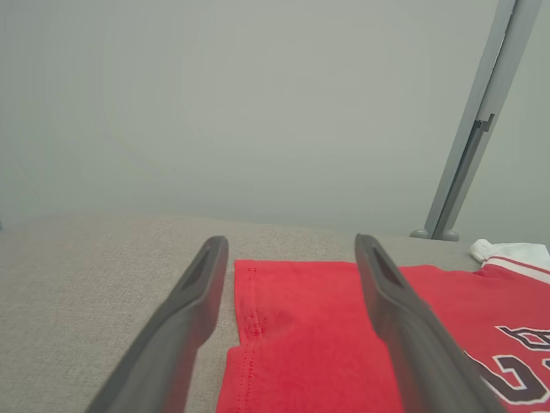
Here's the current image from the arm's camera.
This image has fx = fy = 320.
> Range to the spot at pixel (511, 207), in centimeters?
I'd estimate 68.6 cm.
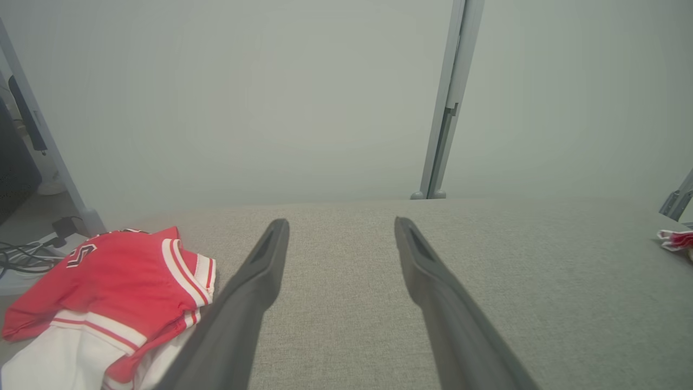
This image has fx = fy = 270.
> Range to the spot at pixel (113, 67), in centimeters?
I'd estimate 56.8 cm.
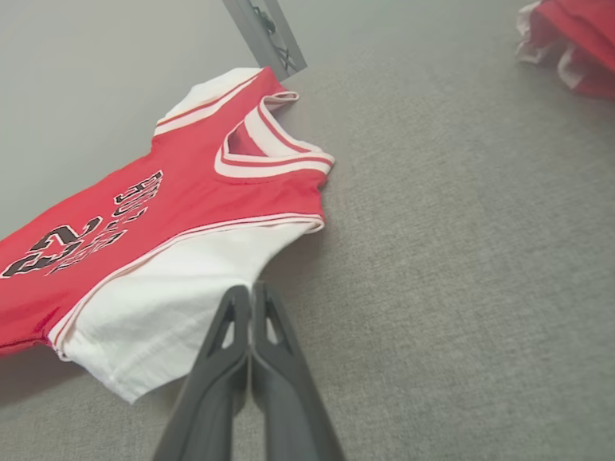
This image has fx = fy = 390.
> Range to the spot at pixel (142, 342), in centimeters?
I'd estimate 15.7 cm.
